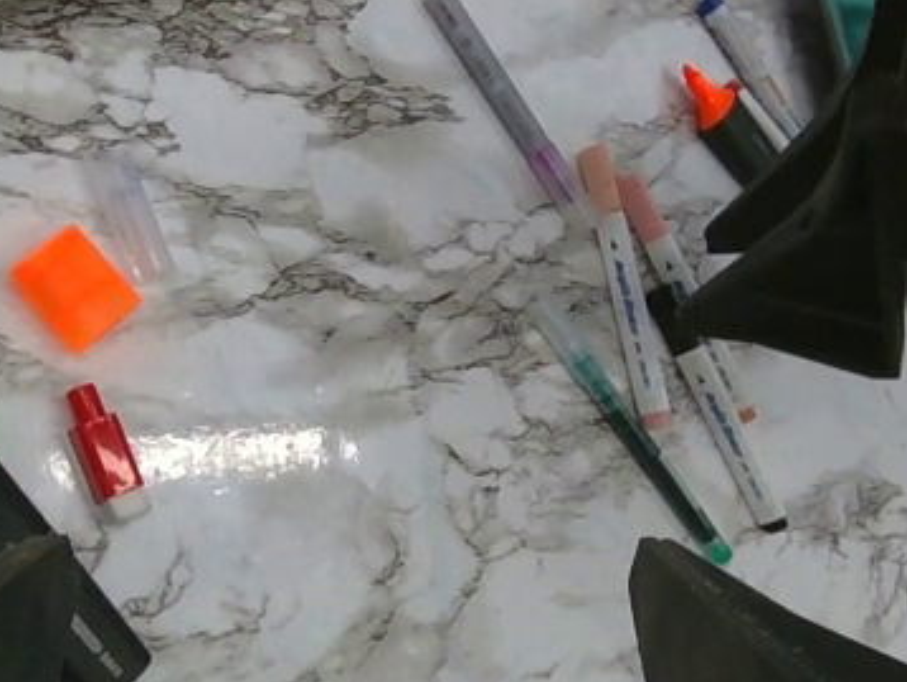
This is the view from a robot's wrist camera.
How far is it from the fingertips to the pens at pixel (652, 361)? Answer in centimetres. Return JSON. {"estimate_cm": 29.5}
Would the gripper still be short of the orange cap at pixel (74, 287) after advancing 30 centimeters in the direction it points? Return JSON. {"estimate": false}
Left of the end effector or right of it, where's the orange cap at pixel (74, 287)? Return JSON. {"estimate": "left"}
